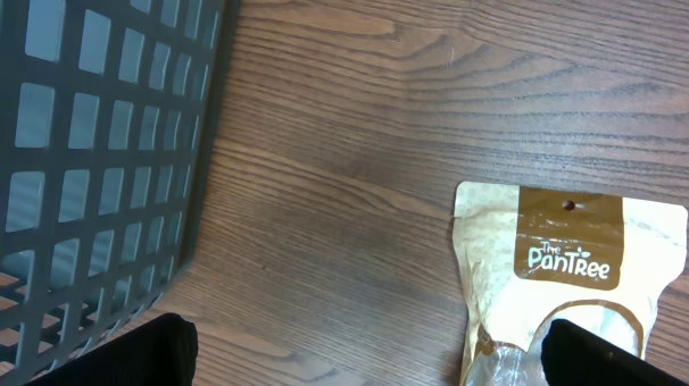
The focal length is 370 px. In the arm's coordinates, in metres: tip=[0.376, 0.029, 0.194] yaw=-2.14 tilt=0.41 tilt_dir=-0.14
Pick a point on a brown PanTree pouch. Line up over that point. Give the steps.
Brown PanTree pouch: pixel (572, 256)
Going straight down, the gripper lands at: (410, 227)
Gap right in the image ≈ 0.110 m
Gap up in the image ≈ -0.013 m
Image right, in the arm's axes = (cos(yaw), sin(yaw)) = (cos(-2.14), sin(-2.14)) = (-0.539, -0.842)
Image up, in the arm's axes = (-sin(yaw), cos(yaw)) = (0.842, -0.539)
Move = gap right × image right + gap up × image up = 0.110 × (-0.539, -0.842) + (-0.013) × (0.842, -0.539) = (-0.070, -0.086) m
New position = tip + move = (0.376, 0.029) + (-0.070, -0.086) = (0.306, -0.057) m
Length of the move = √((-0.070)² + (-0.086)²) = 0.111 m
Already lined up (within 0.02 m)? 0.111 ≥ 0.02, so no
